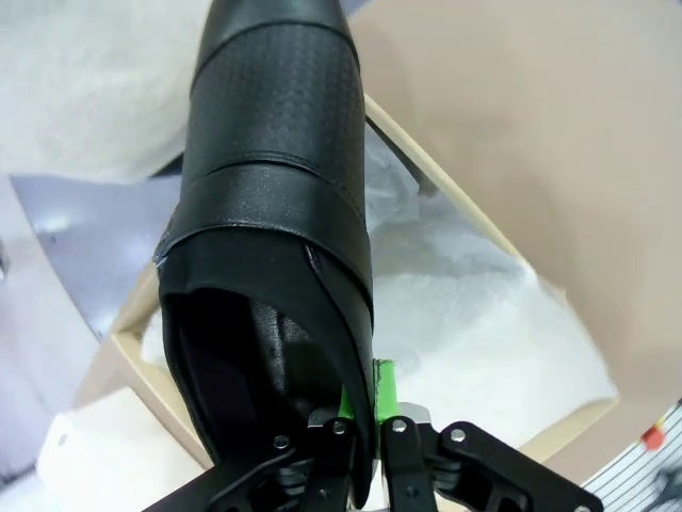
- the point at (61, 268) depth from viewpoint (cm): 186.4
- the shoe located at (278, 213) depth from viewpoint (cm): 9.8
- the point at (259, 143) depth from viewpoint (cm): 10.9
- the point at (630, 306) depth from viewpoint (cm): 32.9
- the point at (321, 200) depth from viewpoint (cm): 10.7
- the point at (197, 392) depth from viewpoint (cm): 12.3
